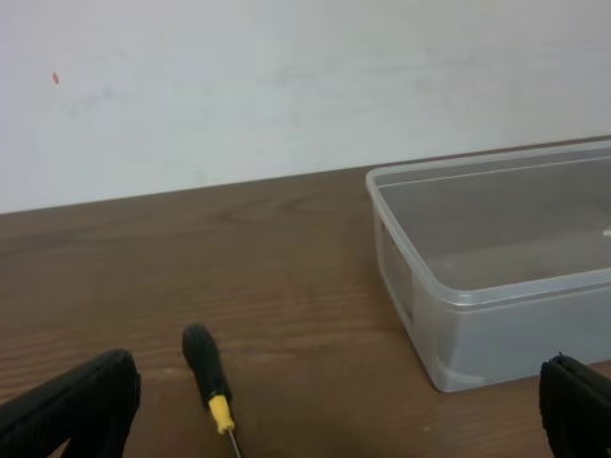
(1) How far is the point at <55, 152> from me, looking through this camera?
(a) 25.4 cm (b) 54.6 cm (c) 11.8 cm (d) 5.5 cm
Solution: b
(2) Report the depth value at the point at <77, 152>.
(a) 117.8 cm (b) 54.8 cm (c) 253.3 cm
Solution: b
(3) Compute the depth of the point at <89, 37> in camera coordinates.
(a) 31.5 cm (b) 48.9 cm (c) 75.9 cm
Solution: b
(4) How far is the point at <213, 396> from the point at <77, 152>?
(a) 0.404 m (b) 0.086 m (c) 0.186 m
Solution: a
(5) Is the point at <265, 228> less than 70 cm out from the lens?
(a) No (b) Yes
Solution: b
